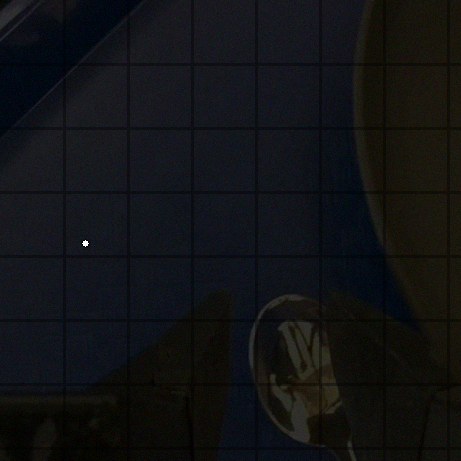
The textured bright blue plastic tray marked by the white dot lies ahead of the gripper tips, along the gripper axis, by 2.0 inches.
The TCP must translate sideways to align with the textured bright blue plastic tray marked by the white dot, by 2.8 inches to the left.
